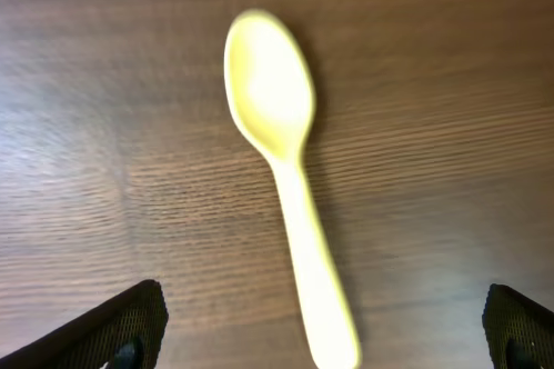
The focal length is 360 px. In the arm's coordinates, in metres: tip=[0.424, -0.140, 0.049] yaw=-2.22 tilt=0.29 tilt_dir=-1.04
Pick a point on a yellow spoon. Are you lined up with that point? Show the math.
Yellow spoon: at (267, 76)
Going straight down, the gripper lands at: (309, 227)
Gap right in the picture ≈ -0.016 m
Gap up in the picture ≈ 0.062 m
Picture right, in the arm's axes = (cos(yaw), sin(yaw)) = (cos(-2.22), sin(-2.22)) = (-0.605, -0.797)
Picture up, in the arm's axes = (-sin(yaw), cos(yaw)) = (0.797, -0.605)
Move = gap right × picture right + gap up × picture up = -0.016 × (-0.605, -0.797) + 0.062 × (0.797, -0.605) = (0.059, -0.025) m
New position = tip + move = (0.424, -0.140) + (0.059, -0.025) = (0.483, -0.165) m
Distance to move = √(0.059² + (-0.025)²) = 0.064 m
Lined up (within 0.02 m)? 0.064 ≥ 0.02, so no
